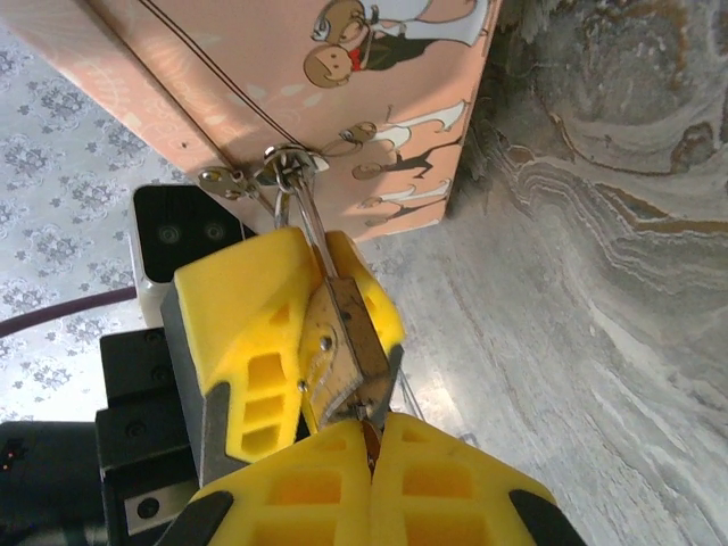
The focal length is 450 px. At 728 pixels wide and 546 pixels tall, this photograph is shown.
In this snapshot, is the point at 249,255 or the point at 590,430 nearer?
the point at 249,255

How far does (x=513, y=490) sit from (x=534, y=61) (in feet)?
0.350

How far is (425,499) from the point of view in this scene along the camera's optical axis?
2.40 inches

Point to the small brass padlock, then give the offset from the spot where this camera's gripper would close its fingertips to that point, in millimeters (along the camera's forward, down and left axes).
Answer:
[342, 334], offset (-4, -23, 6)

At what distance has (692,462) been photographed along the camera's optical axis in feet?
0.298

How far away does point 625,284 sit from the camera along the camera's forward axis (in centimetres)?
10.0

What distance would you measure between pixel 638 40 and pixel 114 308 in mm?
650

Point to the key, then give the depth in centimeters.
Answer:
(372, 424), 8.7 centimeters

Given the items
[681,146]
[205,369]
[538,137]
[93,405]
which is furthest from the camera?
[93,405]

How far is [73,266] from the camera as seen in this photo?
59.2 cm

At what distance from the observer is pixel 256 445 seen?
0.387ft

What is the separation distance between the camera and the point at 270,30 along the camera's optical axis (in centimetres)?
8.4

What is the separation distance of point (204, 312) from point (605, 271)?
0.097m

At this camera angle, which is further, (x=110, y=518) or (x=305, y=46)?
(x=110, y=518)

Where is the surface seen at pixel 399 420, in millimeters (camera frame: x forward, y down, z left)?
(88, 29, -7)

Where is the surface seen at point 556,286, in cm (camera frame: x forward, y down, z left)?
(13.2, 0.4, -5.7)

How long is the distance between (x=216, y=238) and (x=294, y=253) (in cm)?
9.7

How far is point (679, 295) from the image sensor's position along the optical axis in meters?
0.085

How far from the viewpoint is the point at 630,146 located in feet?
0.292
